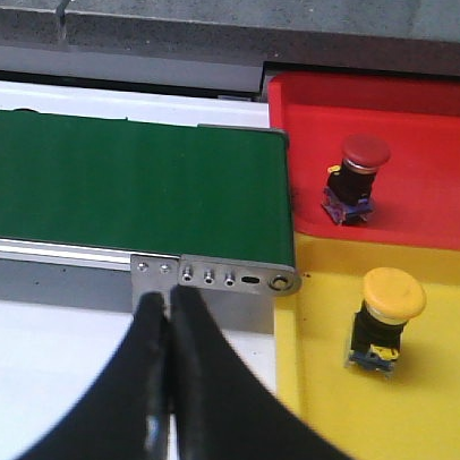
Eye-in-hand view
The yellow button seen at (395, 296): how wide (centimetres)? I'd say 3.6 centimetres.
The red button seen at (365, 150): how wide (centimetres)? I'd say 3.6 centimetres.
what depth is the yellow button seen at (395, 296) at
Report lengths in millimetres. Roughly 341 millimetres.
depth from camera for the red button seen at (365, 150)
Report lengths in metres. Looks like 0.445 metres.
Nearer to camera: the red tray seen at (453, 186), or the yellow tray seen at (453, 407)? The yellow tray, it seems.
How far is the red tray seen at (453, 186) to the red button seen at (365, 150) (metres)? The distance is about 0.142 metres.
